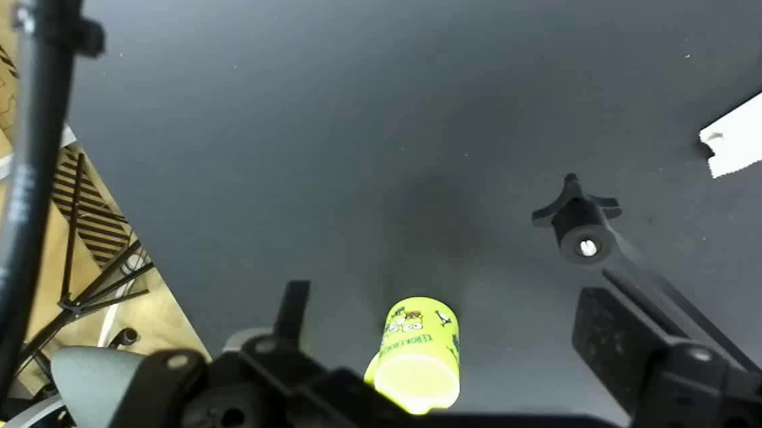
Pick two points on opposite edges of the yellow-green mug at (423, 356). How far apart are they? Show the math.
Physical size ≈ 8.7 cm
Endpoints: (382, 340), (458, 370)
Size in the image = sqrt((458 - 382)^2 + (370 - 340)^2) = 82 px
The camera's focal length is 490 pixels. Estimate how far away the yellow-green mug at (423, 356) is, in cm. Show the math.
Depth = focal length * physical size / size in the image = 490 * 8.7 / 82 = 52.0 cm
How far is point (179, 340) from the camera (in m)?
1.763
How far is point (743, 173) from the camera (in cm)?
43.6
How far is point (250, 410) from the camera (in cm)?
11.3
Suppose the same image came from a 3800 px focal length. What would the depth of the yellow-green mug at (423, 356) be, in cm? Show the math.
Depth = focal length * physical size / size in the image = 3800 * 8.7 / 82 = 403.2 cm
